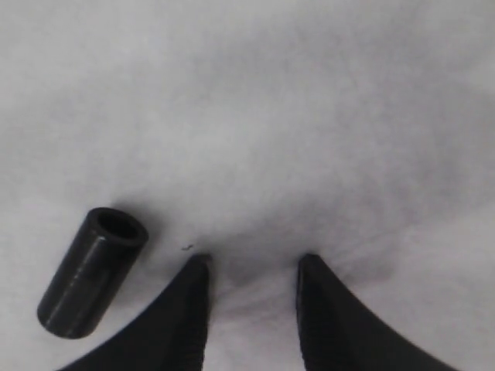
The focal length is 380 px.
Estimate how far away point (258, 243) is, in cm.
11.6
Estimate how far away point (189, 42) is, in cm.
10.1
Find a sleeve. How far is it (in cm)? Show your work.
Pixel: (92, 270)
Edge pixels: (64, 259), (118, 289)
Apparent span = sqrt((118 - 64)^2 + (289 - 259)^2) = 62 px
Physical span: about 1.6 cm
Distance = focal length * physical span / apparent span = 380 * 1.6 / 62 = 9.8 cm
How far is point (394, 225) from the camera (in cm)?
11.5
